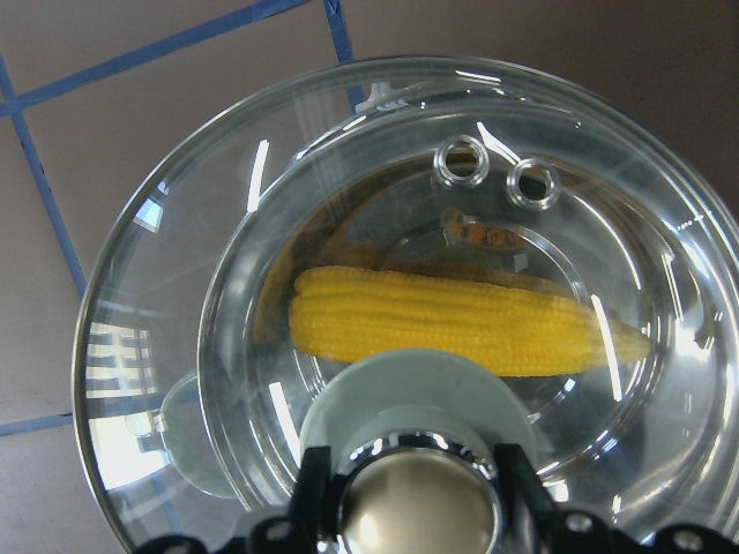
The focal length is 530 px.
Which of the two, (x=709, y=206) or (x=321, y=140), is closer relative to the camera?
(x=709, y=206)

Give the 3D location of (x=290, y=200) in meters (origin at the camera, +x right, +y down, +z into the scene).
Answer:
(-0.036, -0.030, 0.221)

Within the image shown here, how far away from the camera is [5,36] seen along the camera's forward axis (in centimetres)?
36.8

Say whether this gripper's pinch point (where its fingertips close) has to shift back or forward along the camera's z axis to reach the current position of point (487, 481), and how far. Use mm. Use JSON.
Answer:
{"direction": "back", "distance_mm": 29}

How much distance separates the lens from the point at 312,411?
0.504 feet

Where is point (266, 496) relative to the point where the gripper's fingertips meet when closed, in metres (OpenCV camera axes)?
(-0.061, 0.042, 0.083)

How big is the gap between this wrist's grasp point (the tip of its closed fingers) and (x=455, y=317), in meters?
0.109

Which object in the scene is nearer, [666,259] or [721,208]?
[721,208]

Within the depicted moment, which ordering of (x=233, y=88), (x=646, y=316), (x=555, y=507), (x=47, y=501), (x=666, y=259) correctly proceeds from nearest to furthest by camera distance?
(x=555, y=507) < (x=666, y=259) < (x=646, y=316) < (x=233, y=88) < (x=47, y=501)

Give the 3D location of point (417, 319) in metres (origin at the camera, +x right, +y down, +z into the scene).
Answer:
(0.020, 0.022, 0.259)

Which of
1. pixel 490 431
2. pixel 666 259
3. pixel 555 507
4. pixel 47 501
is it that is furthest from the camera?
pixel 47 501

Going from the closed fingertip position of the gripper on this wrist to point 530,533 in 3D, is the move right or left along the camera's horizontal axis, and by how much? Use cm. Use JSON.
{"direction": "right", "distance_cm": 2.4}

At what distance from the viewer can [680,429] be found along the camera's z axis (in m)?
0.211

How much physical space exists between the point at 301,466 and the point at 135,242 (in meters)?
0.109

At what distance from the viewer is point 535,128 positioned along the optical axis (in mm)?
193

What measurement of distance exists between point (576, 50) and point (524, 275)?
0.142m

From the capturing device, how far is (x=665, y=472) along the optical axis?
0.710ft

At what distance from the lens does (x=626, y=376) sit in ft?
0.781

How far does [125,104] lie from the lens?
0.362 metres

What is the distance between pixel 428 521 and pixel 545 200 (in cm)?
14.4

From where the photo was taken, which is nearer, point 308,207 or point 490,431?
point 490,431

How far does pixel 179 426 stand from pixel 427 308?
0.406ft

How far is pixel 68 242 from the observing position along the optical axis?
396mm

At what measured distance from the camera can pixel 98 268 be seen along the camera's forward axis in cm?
19.2

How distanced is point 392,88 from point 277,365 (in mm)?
137

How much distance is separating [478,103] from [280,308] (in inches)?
5.11

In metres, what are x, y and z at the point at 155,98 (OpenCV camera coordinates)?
(-0.148, -0.117, 0.357)
